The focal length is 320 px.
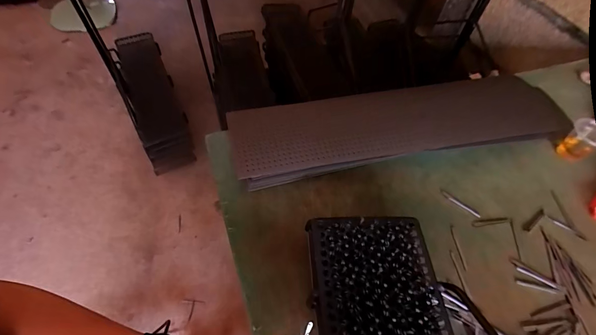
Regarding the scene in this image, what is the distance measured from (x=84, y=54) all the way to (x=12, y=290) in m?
1.454

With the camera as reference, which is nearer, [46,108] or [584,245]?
[584,245]

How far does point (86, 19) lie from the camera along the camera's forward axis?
0.864 m

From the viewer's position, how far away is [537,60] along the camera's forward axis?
3.517ft

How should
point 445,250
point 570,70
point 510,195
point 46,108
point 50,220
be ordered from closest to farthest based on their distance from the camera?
1. point 445,250
2. point 510,195
3. point 570,70
4. point 50,220
5. point 46,108

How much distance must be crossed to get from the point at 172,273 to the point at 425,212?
0.807 metres

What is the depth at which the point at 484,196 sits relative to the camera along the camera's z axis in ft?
1.806

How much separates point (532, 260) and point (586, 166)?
0.273 metres

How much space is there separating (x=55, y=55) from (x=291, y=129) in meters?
1.431

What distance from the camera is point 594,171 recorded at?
23.76 inches

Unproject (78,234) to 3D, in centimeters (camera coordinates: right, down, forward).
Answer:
(-69.8, 21.4, 102.2)

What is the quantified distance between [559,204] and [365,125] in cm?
36.6

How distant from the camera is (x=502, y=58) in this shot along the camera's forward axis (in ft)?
3.968

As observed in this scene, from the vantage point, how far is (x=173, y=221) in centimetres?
106.5

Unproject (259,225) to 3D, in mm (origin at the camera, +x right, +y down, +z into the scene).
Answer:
(-56, 85, 470)

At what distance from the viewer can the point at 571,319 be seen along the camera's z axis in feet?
1.428

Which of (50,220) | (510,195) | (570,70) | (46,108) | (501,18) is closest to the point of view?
(510,195)

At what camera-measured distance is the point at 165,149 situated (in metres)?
1.038

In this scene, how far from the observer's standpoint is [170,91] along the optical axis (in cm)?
113.4

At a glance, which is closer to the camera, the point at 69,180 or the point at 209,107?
the point at 69,180

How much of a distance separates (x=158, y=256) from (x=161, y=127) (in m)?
0.413

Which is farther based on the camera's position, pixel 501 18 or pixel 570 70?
pixel 501 18

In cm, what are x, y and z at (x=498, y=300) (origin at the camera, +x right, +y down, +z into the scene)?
(28.0, 18.6, 44.8)
